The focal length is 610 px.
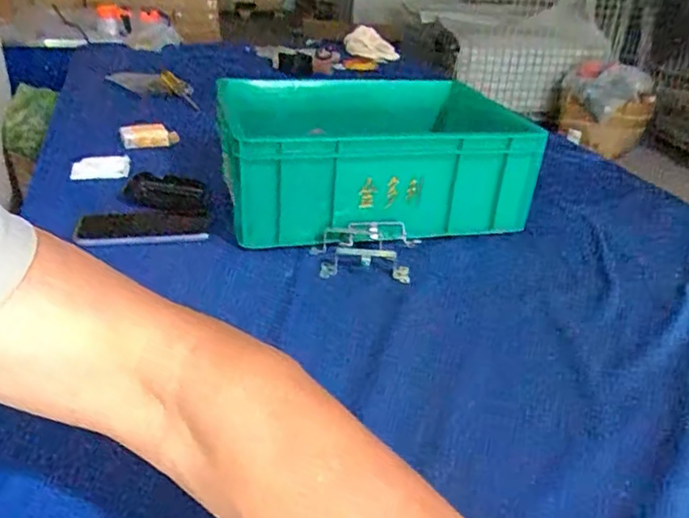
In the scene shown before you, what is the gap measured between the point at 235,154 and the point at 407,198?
0.741 feet

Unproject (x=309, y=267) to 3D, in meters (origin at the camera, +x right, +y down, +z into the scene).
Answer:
(-0.044, 0.011, 0.764)

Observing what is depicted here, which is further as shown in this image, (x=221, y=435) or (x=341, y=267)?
(x=341, y=267)

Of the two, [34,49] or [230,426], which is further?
[34,49]

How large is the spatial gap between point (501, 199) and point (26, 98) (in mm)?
1330

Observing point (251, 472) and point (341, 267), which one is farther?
point (341, 267)

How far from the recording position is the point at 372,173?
0.754m

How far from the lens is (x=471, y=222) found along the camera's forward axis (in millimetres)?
816

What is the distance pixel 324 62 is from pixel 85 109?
2.215 feet

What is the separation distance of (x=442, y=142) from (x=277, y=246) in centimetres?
23.8

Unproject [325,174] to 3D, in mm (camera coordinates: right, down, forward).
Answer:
(-23, -103, 742)

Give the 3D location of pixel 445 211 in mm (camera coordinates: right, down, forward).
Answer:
(133, -62, 793)

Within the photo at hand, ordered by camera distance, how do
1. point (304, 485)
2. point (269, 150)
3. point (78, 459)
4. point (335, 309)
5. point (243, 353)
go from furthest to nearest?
1. point (335, 309)
2. point (269, 150)
3. point (78, 459)
4. point (243, 353)
5. point (304, 485)

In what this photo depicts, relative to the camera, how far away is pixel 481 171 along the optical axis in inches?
30.43

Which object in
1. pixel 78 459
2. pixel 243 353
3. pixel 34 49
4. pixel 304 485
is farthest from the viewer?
pixel 34 49

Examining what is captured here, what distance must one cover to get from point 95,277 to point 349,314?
0.505 m

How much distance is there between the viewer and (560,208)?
83.4 centimetres

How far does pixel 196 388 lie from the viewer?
28.2 cm

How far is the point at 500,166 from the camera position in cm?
77.9

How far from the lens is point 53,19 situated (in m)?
2.160

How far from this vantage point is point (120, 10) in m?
2.008

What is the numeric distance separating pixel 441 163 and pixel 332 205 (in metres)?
0.147

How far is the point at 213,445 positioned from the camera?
0.919 ft
